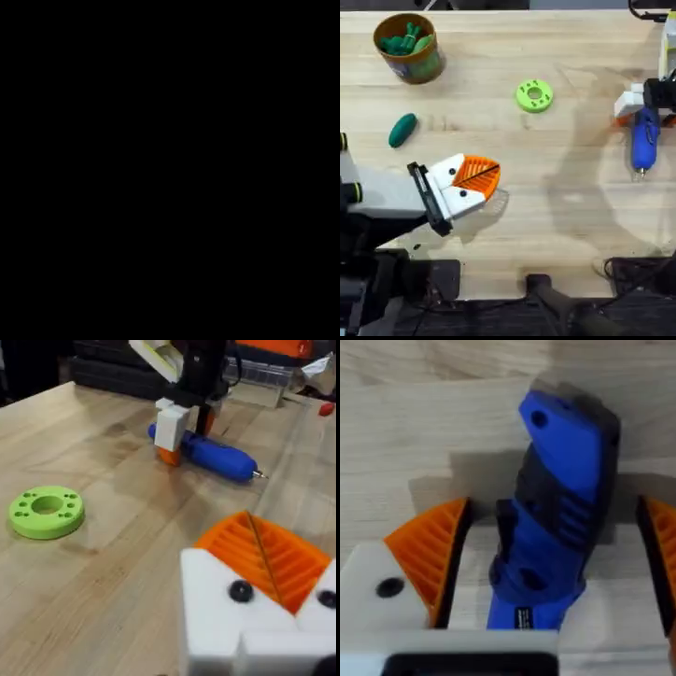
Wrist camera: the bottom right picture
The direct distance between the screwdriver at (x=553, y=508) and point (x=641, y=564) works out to 8.3 centimetres.
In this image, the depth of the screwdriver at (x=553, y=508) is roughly 17.6 centimetres.
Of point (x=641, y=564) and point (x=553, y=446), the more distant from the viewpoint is point (x=641, y=564).
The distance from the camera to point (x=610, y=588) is 22.8 centimetres.
